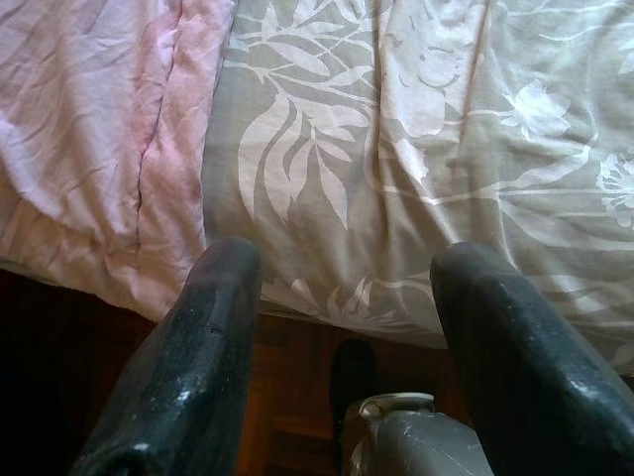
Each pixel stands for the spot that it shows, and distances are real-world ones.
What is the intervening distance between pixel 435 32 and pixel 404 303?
0.661 ft

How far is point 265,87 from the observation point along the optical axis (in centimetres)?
28.1

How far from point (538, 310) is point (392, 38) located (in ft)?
0.90

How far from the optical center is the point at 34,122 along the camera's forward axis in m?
0.26

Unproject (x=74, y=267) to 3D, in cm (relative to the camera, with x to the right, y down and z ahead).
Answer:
(-17.6, 2.0, 29.2)

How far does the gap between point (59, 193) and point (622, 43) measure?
1.356ft

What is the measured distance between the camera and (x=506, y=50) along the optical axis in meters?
0.29

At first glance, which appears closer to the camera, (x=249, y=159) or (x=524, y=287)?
(x=524, y=287)

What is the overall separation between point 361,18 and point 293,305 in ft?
0.75

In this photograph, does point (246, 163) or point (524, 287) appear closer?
point (524, 287)

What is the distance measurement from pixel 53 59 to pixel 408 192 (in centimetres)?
24.8

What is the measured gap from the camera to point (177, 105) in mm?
261

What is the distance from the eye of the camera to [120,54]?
0.854 ft

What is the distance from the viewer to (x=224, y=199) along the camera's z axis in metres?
0.28

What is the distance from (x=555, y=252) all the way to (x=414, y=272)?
0.318ft

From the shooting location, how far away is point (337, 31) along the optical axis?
0.957ft

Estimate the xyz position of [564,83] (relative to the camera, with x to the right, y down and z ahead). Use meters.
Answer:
(0.179, -0.112, 0.283)

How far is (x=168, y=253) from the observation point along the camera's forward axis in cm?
27.4

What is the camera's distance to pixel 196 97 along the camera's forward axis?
26.0 cm

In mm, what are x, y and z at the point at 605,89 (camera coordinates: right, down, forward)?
(209, -108, 282)
